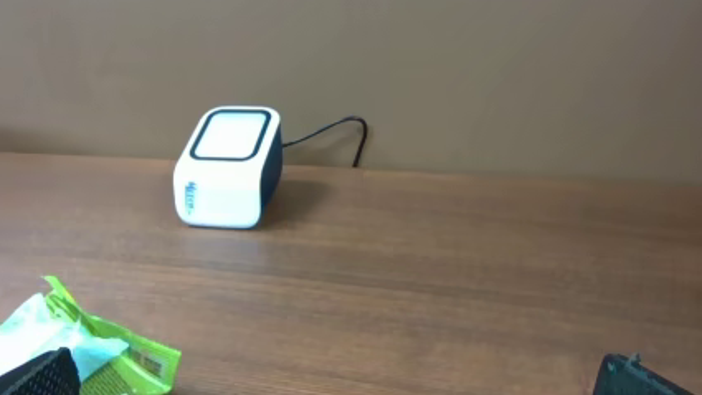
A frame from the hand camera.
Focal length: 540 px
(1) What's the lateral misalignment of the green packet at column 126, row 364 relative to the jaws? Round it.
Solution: Roughly 12cm left for the green packet at column 126, row 364.
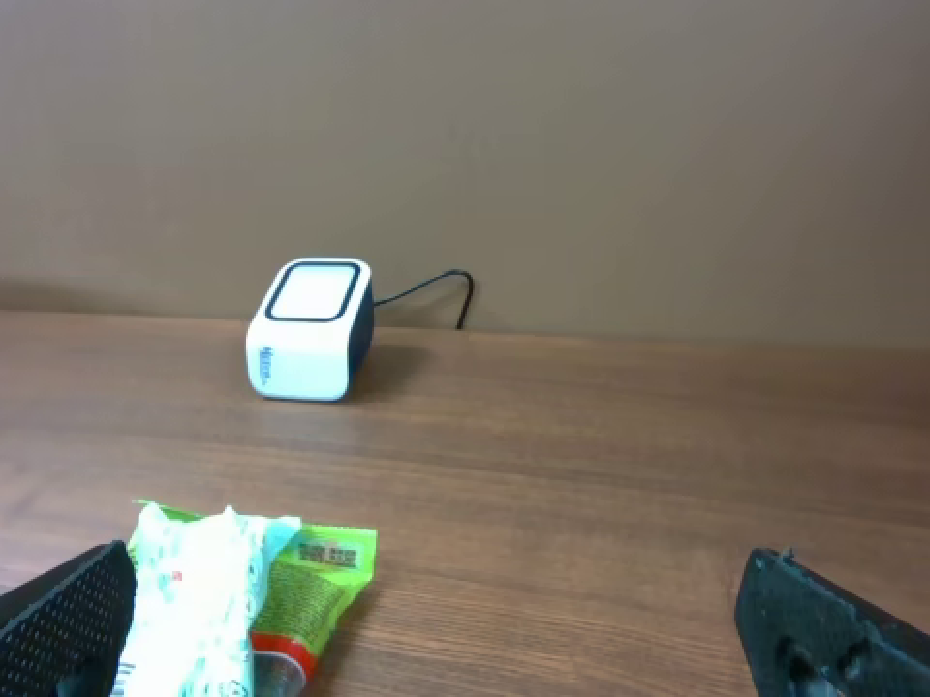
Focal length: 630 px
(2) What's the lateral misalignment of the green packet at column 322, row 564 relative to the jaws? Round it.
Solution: Roughly 6cm left for the green packet at column 322, row 564.
